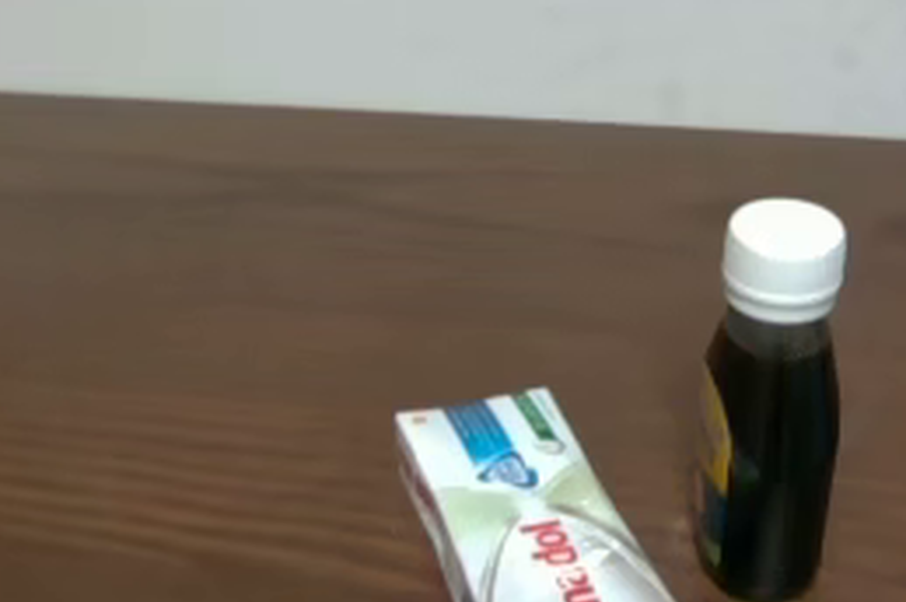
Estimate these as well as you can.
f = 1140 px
Would turning the camera left reduce the error in centring the white cap @ (788, 236)? -> No.
Is less or more of the white cap @ (788, 236) found on the photo's left half than on its right half? -> Less.
